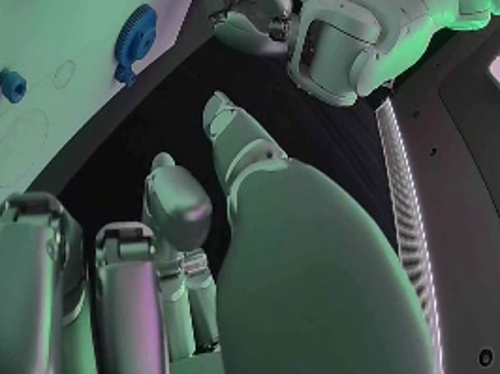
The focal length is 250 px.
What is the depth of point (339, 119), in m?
1.792
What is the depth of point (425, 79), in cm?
218.3
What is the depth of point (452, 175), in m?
1.475
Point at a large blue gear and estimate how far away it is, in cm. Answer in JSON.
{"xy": [138, 34], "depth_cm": 23.2}
